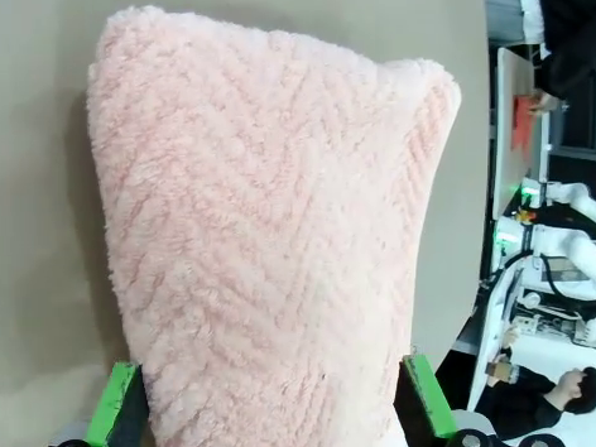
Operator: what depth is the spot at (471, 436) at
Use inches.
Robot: 3.8
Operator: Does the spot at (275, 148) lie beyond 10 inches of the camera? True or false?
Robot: False
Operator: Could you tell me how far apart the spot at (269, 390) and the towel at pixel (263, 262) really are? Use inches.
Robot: 1.8
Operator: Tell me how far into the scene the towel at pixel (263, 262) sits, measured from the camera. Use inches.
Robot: 5.6
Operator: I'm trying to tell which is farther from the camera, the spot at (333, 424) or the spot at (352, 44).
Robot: spot at (352, 44)
